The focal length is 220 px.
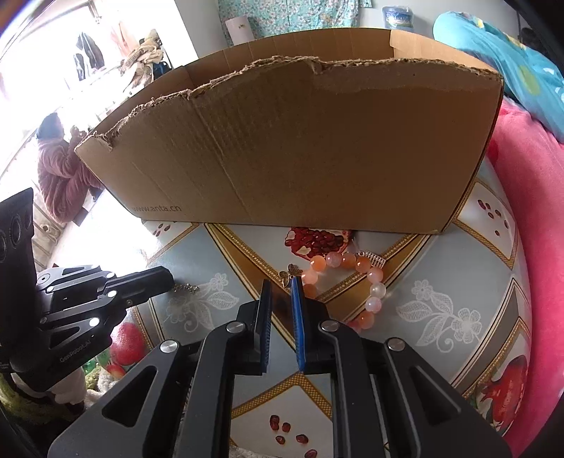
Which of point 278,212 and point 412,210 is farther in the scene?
point 278,212

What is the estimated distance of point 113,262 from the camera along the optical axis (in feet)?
0.618

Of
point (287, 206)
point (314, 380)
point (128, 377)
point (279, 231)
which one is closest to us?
point (128, 377)

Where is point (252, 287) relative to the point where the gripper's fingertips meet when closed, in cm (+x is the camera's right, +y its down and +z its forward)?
(-1.9, -0.1, 0.9)

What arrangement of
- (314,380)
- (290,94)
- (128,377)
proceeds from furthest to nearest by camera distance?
(314,380), (290,94), (128,377)

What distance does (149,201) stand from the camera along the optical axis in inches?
6.66

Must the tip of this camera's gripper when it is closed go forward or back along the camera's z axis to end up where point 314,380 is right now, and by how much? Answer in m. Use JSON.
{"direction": "back", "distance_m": 0.032}

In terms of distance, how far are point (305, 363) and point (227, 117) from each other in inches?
4.16

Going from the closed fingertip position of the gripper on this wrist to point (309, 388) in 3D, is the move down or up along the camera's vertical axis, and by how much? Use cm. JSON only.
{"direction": "down", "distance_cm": 4.8}

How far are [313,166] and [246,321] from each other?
0.258 ft

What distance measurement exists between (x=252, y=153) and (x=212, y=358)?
92 millimetres

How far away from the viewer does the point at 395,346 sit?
63 millimetres

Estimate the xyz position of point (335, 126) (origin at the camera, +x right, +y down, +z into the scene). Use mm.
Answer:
(23, -44, 80)

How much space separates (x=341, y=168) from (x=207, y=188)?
0.087 metres

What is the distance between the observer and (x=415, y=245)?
0.410ft

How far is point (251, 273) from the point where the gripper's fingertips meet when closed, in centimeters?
2.6

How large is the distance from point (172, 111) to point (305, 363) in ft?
0.408

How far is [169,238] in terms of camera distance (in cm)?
18.3

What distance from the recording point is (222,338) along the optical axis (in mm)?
72

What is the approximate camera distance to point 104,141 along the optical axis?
0.340 feet

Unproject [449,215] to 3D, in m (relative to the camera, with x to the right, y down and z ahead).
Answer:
(0.105, -0.011, 0.104)

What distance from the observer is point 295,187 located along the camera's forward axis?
4.70 inches

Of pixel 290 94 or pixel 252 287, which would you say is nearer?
pixel 290 94

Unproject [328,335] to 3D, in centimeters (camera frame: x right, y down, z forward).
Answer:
(1.8, 3.9, 7.4)

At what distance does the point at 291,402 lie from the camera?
92 mm

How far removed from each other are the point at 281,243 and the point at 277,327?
0.190 ft

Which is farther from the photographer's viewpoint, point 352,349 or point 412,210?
point 412,210
